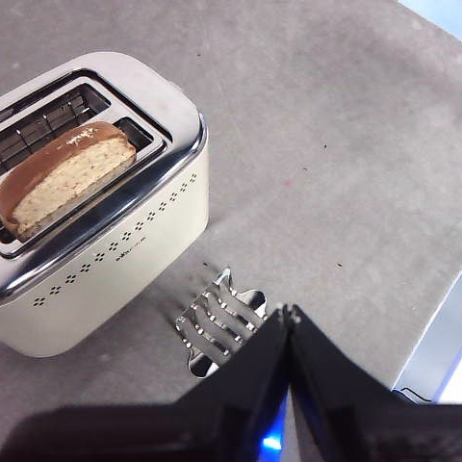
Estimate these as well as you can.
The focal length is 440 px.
[request] Let's figure out how wide the bread is. Report lengths in centimetres. No need to be exact.
[reply] 5 centimeters
[request] What's the length of the vector from the toaster located at (46, 289) to the bread located at (89, 154)?
(1) 11 centimeters (2) 17 centimeters
[reply] (1) 11 centimeters
[request] What's the biggest dimension of the bread?
(1) 11 centimeters (2) 7 centimeters
[reply] (1) 11 centimeters
